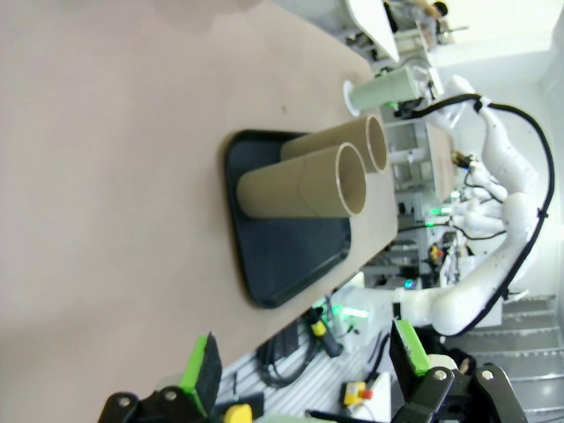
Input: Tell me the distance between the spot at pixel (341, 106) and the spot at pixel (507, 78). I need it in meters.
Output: 4.395 m
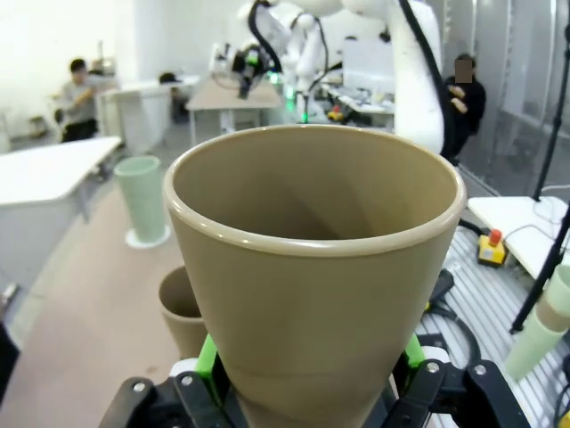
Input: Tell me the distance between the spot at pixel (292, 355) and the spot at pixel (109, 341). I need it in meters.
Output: 0.456 m
